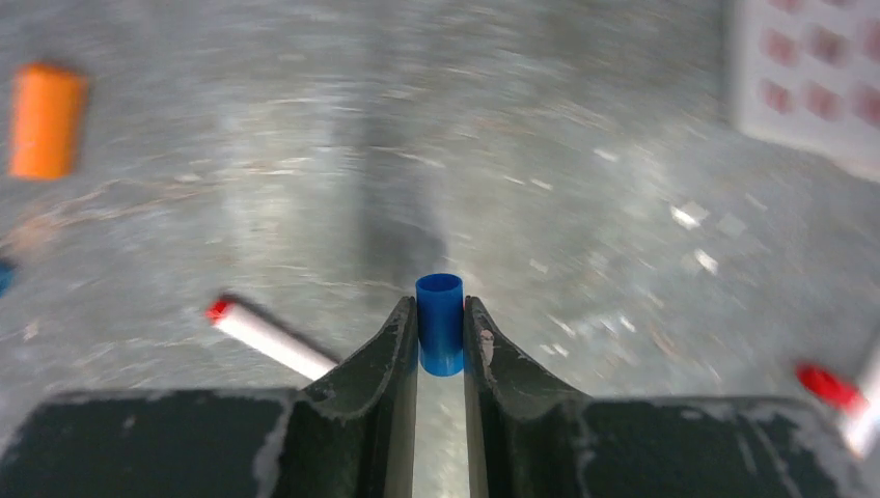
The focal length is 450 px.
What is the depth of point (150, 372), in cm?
16.4
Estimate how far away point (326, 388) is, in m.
0.075
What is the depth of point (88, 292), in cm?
14.9
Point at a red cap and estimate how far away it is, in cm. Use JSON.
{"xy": [835, 391], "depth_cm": 21.5}
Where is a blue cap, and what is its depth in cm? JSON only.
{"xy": [438, 287], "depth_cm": 13.5}
